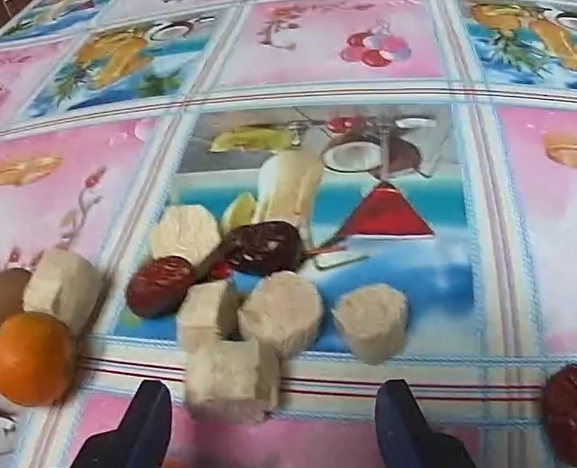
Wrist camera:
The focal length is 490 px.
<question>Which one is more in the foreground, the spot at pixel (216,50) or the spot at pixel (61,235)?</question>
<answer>The spot at pixel (61,235).</answer>
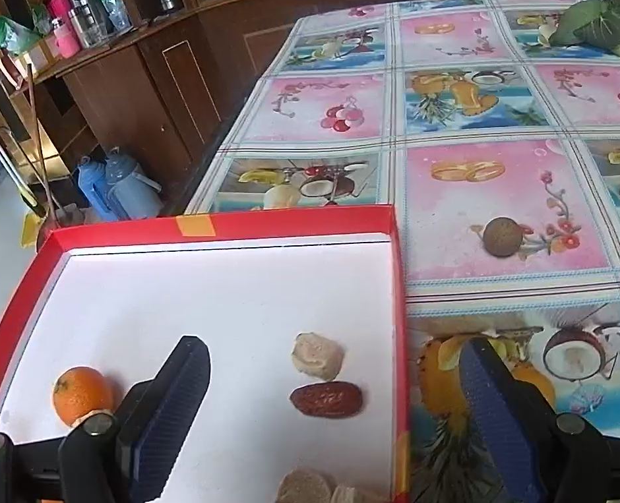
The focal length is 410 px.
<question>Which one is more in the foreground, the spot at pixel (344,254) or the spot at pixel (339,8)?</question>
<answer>The spot at pixel (344,254).</answer>
